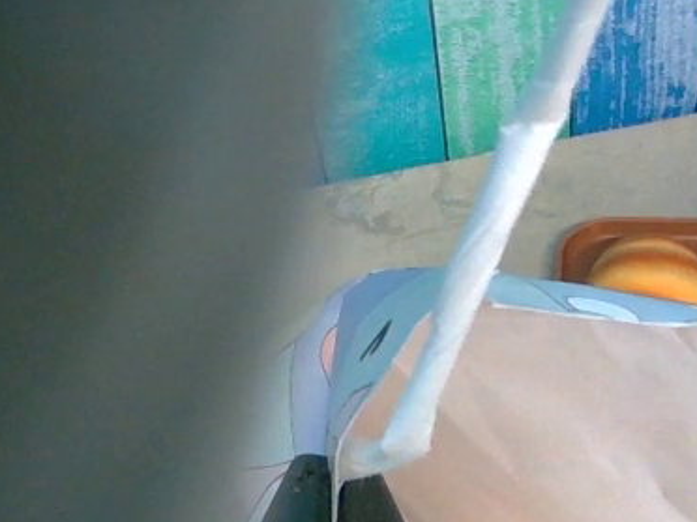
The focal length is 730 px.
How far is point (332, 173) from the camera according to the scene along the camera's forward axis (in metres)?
0.561

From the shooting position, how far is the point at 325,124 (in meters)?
0.533

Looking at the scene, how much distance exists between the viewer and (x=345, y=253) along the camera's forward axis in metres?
0.492

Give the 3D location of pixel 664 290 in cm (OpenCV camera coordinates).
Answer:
(15.6, 1.5, 36.7)

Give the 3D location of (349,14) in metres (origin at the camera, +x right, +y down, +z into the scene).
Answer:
(0.000, -0.164, 0.481)

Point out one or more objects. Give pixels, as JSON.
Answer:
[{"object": "cord handle", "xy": [549, 107]}]

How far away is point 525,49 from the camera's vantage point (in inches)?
19.97

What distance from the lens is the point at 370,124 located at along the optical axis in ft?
1.763

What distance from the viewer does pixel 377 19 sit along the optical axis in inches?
19.08

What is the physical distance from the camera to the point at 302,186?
0.524 metres

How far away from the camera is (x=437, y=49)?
1.653ft

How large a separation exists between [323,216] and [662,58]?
0.874 ft
